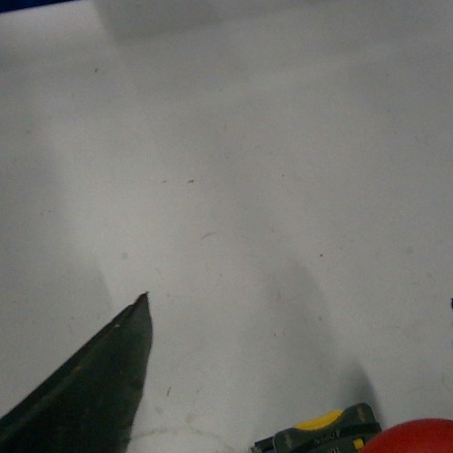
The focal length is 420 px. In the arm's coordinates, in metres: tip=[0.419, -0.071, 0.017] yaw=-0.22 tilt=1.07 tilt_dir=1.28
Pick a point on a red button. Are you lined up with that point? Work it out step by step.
Red button: pixel (434, 444)
Going straight down, the gripper lands at: (277, 360)
Offset right in the picture ≈ 0.013 m
Offset up in the picture ≈ -0.028 m
Picture right, in the arm's axes = (cos(yaw), sin(yaw)) = (cos(-0.22), sin(-0.22)) = (0.976, -0.218)
Picture up, in the arm's axes = (-sin(yaw), cos(yaw)) = (0.218, 0.976)
Move = offset right × picture right + offset up × picture up = 0.013 × (0.976, -0.218) + (-0.028) × (0.218, 0.976) = (0.007, -0.030) m
Target = tip + move = (0.419, -0.071) + (0.007, -0.030) = (0.426, -0.101) m
Distance to move = √(0.007² + (-0.030)²) = 0.031 m
Lined up (within 0.02 m)? 0.031 ≥ 0.02, so no
